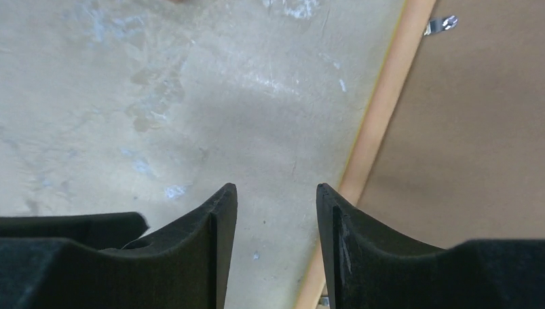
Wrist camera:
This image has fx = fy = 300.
1. Farther one, the small metal clip located at (442, 23) or the spot at pixel (338, 206)?
1. the spot at pixel (338, 206)
2. the small metal clip located at (442, 23)
2.
2. Please give distance of the small metal clip located at (442, 23) from the spot at pixel (141, 166).
1. 39.3 centimetres
2. 62.3 centimetres
3. 24.7 centimetres
4. 98.9 centimetres
3.
3. camera to the spot at pixel (141, 166) distance pls
1. 25.5 centimetres
2. 48.5 centimetres
1.
4. Is the spot at pixel (210, 255) nearer the camera than the spot at pixel (504, 223), or is it the reverse?
1. the spot at pixel (504, 223)
2. the spot at pixel (210, 255)
2.
5. in the picture how much farther away the spot at pixel (168, 189) is than the spot at pixel (183, 303)
1. 18.5 centimetres
2. 35.0 centimetres
3. 9.8 centimetres
1.
6. Let me know the depth of the spot at pixel (211, 166).
1. 23.7 centimetres
2. 65.5 centimetres
3. 39.4 centimetres
1.
